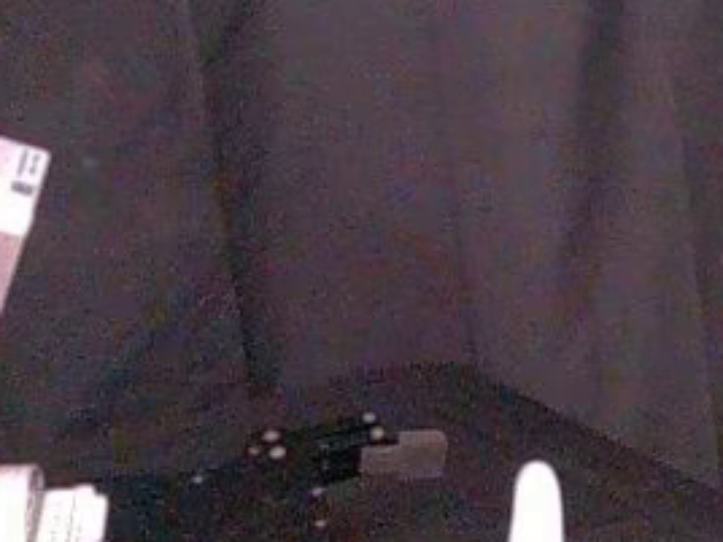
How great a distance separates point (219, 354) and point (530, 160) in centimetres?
30.0

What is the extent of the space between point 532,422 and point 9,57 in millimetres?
451

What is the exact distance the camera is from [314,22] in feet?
2.685

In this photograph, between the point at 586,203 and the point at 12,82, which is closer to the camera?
the point at 12,82

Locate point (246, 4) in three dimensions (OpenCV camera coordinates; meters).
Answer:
(-0.084, -0.200, 0.799)

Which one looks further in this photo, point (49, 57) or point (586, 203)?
point (586, 203)

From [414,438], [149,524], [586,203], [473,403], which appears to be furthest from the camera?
[586,203]

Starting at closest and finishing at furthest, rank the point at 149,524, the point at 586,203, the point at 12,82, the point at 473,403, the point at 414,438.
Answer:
the point at 149,524, the point at 414,438, the point at 12,82, the point at 473,403, the point at 586,203

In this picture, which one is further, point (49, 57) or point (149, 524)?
point (49, 57)

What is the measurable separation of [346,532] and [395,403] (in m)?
0.220

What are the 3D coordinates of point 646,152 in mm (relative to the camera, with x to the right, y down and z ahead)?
(241, -100, 877)

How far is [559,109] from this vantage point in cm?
86.7

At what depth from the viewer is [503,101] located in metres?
0.864

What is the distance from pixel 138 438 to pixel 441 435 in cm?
43.5

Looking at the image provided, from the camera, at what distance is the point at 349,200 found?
869mm

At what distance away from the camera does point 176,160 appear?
2.667 ft

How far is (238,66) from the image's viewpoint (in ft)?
2.660

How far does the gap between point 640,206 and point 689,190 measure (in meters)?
0.043

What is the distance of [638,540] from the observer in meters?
0.579

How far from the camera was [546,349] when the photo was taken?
3.022ft

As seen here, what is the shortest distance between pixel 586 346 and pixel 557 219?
11.7cm

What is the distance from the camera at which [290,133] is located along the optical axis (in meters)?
0.838

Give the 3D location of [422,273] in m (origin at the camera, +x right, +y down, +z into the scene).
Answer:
(0.053, 0.002, 0.904)
